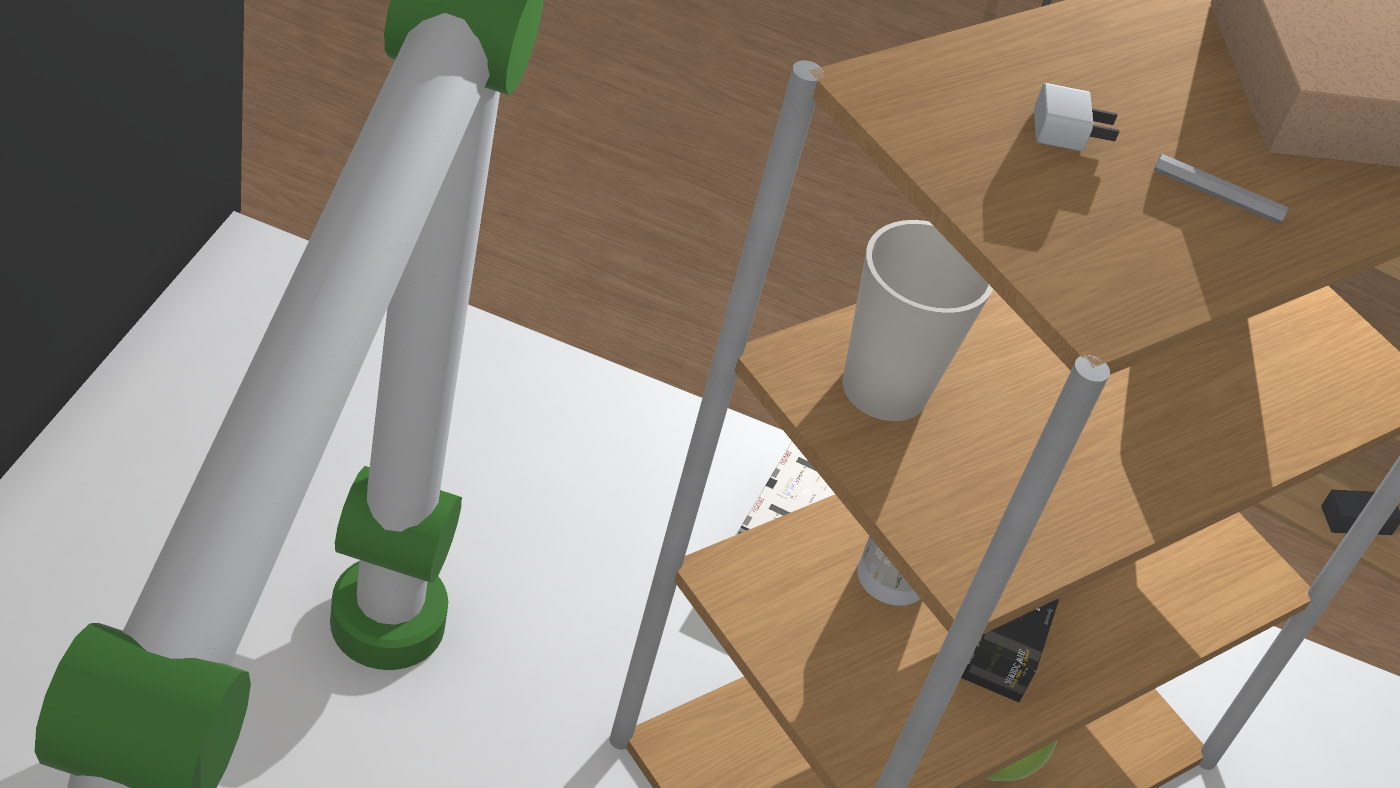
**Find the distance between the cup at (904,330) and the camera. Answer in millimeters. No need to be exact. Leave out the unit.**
1008

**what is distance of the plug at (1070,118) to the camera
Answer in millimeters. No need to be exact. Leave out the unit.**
927

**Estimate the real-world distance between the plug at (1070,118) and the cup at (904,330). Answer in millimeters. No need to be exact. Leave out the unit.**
146

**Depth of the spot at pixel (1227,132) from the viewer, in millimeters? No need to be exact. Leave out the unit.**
973

